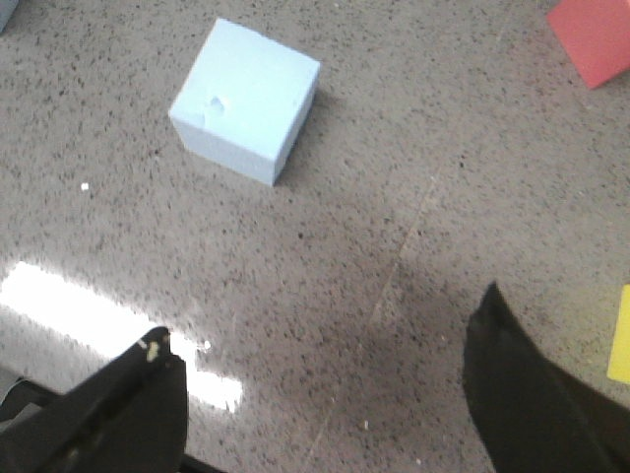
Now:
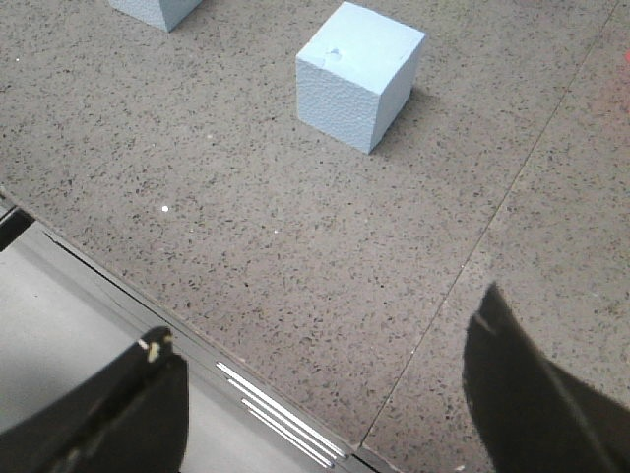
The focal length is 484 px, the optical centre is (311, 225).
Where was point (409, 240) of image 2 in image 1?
[322, 284]
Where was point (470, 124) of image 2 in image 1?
[378, 133]
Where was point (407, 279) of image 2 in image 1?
[322, 327]
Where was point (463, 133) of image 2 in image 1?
[372, 145]
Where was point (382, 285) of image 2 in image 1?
[298, 338]
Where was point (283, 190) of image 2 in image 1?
[182, 245]
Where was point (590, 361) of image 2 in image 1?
hidden
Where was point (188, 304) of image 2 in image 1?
hidden
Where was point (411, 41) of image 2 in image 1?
[305, 77]
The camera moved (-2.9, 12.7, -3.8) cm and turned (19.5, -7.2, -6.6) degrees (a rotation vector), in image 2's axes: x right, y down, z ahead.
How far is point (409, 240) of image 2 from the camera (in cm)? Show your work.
In image 1: (322, 284)
Lens distortion: small
Corrected for the turn = (322, 284) rotated by (-19.5, 7.2, 6.6) degrees = (370, 472)
Disparity in y = 472 − 240 = 232 px
Pixels from centre = 472 − 225 = 247 px
Depth = (focal length × move down − pixels from centre × move ahead) ÷ disparity = (484 × 12.7 − 247 × (-3.8)) ÷ 232 = (6146.8 − (-938.6)) ÷ 232 = 7085.4 ÷ 232 = 30.5 cm
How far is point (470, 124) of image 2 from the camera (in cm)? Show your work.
In image 1: (378, 133)
Lens distortion: small
Corrected for the turn = (378, 133) rotated by (-19.5, 7.2, 6.6) degrees = (442, 311)
Disparity in y = 311 − 124 = 187 px
Pixels from centre = 311 − 225 = 86 px
Depth = (focal length × move down − pixels from centre × move ahead) ÷ disparity = (484 × 12.7 − 86 × (-3.8)) ÷ 187 = (6146.8 − (-326.8)) ÷ 187 = 6473.6 ÷ 187 = 34.6 cm
